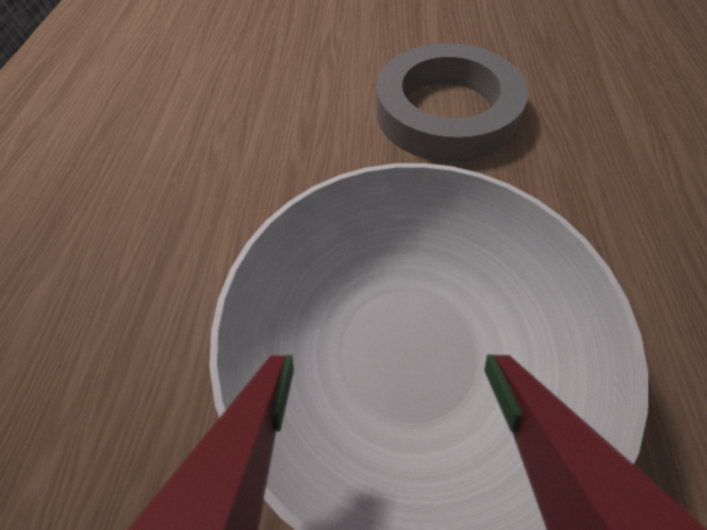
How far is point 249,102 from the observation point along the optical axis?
0.329 m

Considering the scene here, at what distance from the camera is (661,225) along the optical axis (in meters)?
0.248

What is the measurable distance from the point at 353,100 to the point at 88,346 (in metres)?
0.268

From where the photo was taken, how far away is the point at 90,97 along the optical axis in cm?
34.2

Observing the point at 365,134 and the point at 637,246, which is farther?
the point at 365,134

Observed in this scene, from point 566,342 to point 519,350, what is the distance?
0.076 feet

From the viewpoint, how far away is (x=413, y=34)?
14.61 inches

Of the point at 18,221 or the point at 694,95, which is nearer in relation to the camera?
the point at 18,221

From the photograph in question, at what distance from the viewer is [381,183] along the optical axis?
0.212 metres

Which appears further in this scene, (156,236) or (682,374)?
(156,236)

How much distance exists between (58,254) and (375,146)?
0.239 metres

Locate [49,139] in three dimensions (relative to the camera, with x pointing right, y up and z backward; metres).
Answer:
(-0.256, 0.105, -0.315)

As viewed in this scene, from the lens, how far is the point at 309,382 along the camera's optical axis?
0.641 ft

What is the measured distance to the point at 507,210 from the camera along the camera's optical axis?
20.2cm

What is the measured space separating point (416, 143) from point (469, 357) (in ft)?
0.525

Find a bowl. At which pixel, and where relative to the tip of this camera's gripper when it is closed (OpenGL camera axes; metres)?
(415, 344), offset (0.023, -0.011, -0.081)

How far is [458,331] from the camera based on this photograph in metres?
0.213

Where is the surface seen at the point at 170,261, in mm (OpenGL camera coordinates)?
(-122, 2, -249)
